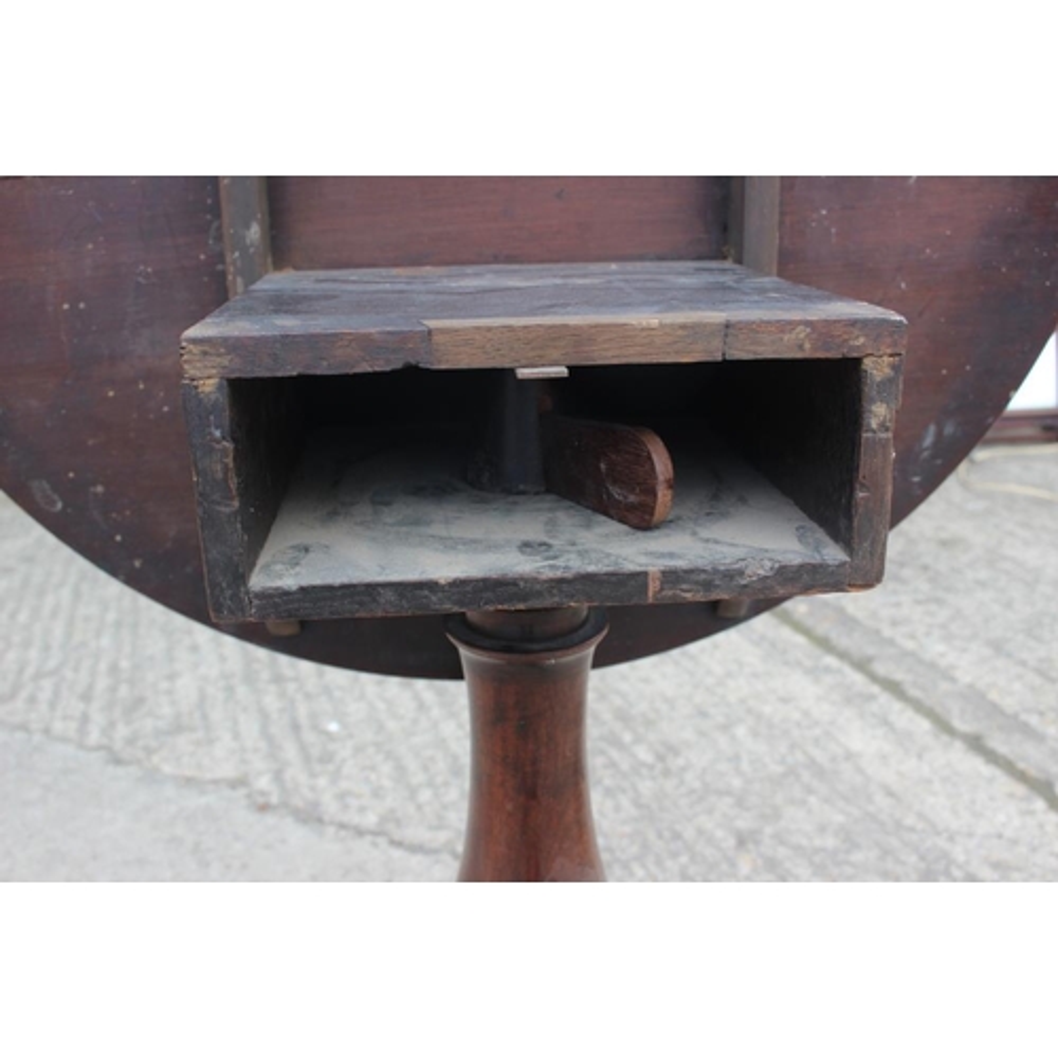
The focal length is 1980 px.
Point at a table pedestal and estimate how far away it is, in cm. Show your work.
Location: (530, 745)
Endpoints: (527, 612), (532, 881)
Span in pixels = sqrt((532 - 527)**2 + (881 - 612)**2) = 269 px
Physical span ~ 12.7 cm
Distance from the camera = focal length * physical span / span in pixels = 1980 * 12.7 / 269 = 93.5 cm
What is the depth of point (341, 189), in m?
0.895
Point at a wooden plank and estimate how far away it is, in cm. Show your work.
Location: (527, 320)
Endpoints: (185, 339), (902, 320)
Span in pixels = sqrt((902 - 185)**2 + (339 - 320)**2) = 717 px
Physical span ~ 25.4 cm
Distance from the camera = focal length * physical span / span in pixels = 1980 * 25.4 / 717 = 70.1 cm
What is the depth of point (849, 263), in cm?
92.8
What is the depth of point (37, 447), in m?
0.907
